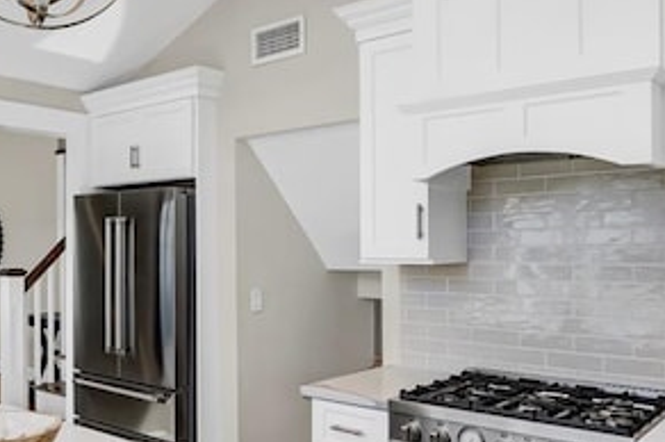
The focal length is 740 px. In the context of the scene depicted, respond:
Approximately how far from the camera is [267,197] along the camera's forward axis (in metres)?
4.13

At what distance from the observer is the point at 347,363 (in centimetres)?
453

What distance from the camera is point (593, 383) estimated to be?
2.98m

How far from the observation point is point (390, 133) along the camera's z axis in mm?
3096

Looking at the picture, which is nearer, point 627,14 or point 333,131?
point 627,14

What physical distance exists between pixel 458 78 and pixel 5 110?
2.69m

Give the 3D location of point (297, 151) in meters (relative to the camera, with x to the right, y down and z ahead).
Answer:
(-0.20, -0.37, 3.95)

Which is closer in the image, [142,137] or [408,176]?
[408,176]

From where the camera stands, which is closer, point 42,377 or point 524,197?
point 524,197

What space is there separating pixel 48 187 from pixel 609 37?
6.59 meters

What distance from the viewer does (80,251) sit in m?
4.24

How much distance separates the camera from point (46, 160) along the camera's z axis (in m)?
7.80

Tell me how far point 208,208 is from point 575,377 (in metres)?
2.00

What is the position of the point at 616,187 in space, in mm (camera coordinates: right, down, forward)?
(1058, -120, 2960)

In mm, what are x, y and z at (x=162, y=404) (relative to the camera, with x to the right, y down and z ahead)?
(-918, 987, 3874)

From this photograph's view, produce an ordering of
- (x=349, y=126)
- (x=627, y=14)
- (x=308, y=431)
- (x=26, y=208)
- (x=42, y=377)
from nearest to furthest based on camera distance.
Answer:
(x=627, y=14) → (x=349, y=126) → (x=308, y=431) → (x=42, y=377) → (x=26, y=208)

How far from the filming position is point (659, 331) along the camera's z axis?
112 inches

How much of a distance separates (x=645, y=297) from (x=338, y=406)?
121cm

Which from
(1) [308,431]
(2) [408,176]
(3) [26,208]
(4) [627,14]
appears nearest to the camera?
(4) [627,14]

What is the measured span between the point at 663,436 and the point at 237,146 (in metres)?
2.47

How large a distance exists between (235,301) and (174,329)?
1.17 feet

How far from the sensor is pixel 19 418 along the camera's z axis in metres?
1.84

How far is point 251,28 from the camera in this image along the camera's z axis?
3.92 meters
